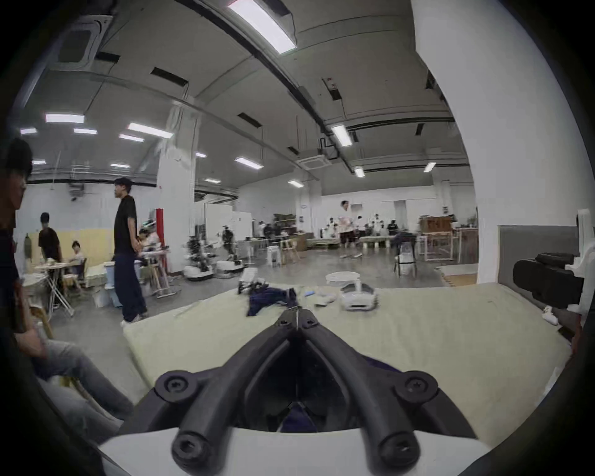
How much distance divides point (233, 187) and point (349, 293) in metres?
9.928

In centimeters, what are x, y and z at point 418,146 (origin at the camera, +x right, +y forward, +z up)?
(579.5, 637.6, 443.1)

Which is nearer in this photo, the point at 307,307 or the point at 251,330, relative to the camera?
the point at 251,330

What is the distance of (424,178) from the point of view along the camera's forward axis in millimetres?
6416

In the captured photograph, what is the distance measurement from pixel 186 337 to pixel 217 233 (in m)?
4.555

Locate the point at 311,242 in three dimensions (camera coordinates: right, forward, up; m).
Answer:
(0.624, 7.715, -0.157)

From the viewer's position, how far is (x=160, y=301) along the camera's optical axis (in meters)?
2.081

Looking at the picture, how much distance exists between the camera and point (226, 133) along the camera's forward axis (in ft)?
18.004

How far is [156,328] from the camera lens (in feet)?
1.967

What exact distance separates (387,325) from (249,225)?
584.7 cm

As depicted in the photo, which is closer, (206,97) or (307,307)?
(307,307)

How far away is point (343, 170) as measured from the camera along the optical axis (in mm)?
7938

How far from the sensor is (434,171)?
6.212 metres

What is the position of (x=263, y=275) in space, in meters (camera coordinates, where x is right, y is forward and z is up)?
(-0.748, 3.730, -0.799)

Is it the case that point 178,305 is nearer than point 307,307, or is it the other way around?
point 307,307

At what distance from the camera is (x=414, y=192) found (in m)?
6.549

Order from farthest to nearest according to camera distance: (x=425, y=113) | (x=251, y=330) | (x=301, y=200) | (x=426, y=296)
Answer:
(x=301, y=200)
(x=425, y=113)
(x=426, y=296)
(x=251, y=330)

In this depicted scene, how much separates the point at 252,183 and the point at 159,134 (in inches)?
273.78

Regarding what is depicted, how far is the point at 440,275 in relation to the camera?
234.4 centimetres

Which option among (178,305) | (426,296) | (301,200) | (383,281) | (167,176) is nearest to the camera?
(426,296)

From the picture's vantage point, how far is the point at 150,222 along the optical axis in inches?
116.69

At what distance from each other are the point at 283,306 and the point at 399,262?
2630 mm

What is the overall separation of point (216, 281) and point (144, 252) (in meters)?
1.545
